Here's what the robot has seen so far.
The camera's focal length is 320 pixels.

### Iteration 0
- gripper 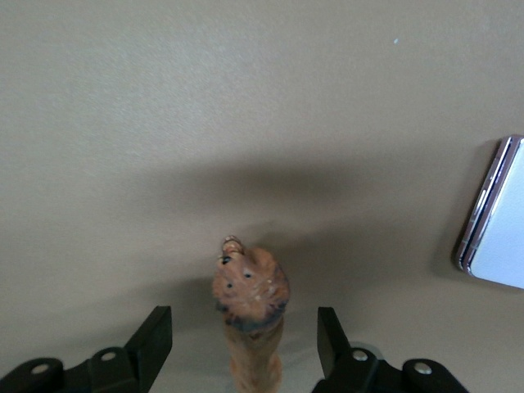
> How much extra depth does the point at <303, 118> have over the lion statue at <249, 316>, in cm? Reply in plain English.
by 5.3 cm

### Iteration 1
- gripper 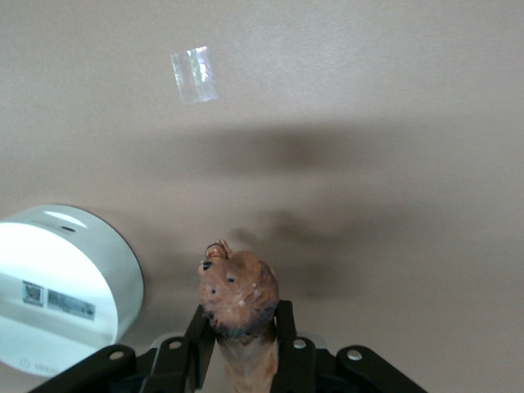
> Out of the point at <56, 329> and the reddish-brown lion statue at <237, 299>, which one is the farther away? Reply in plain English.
I'd go with the point at <56, 329>.
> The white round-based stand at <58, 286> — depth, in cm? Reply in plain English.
20.8 cm or so.
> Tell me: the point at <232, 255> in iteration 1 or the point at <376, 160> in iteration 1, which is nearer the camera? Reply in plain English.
Closer: the point at <232, 255> in iteration 1
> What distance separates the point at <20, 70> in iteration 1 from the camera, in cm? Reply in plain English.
Its depth is about 19.9 cm.
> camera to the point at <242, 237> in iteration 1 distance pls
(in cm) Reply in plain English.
The point at <242, 237> in iteration 1 sits about 21.9 cm away.
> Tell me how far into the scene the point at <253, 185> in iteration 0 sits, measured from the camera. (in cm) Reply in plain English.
18.4 cm, roughly.
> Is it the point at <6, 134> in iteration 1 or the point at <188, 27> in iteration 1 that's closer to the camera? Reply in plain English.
the point at <188, 27> in iteration 1
